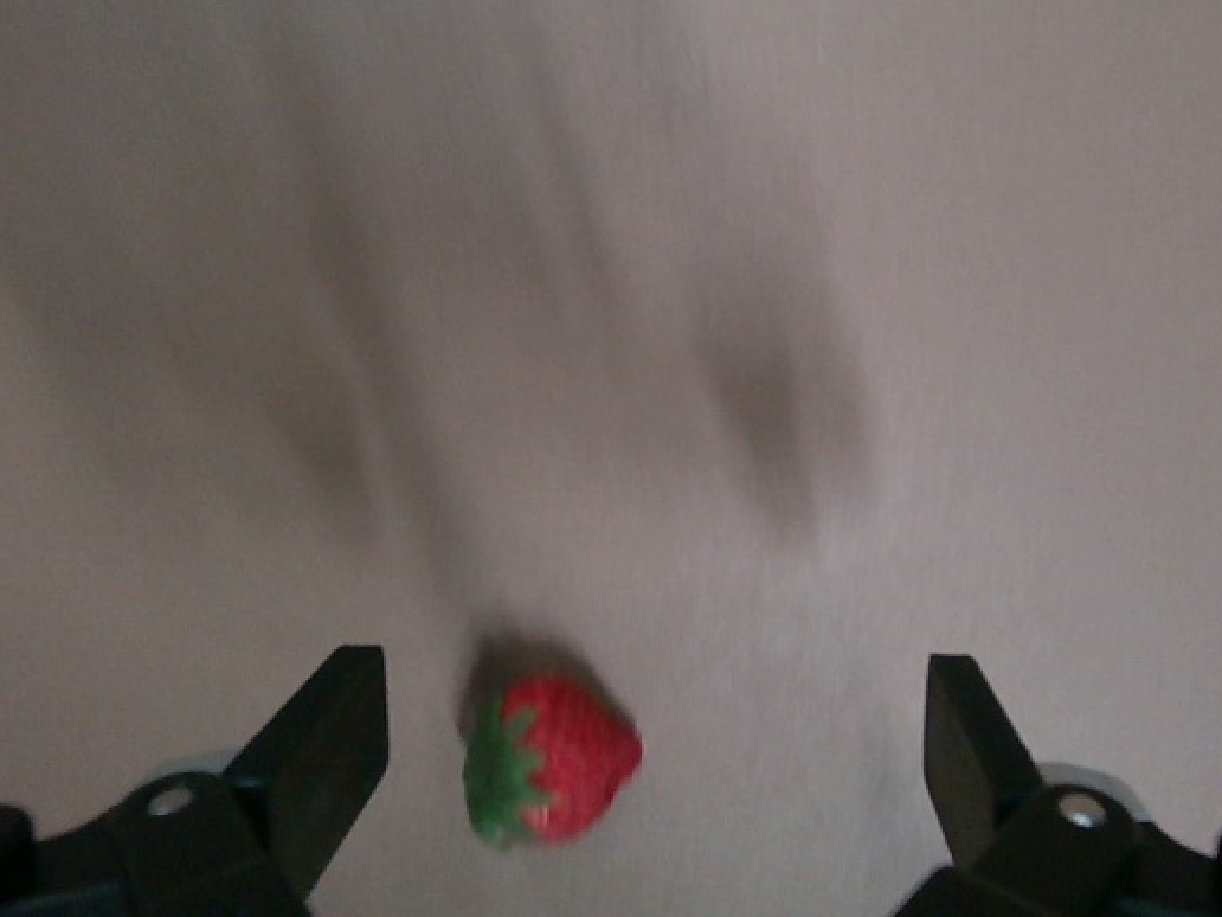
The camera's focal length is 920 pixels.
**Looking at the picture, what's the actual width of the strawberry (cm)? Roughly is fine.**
3

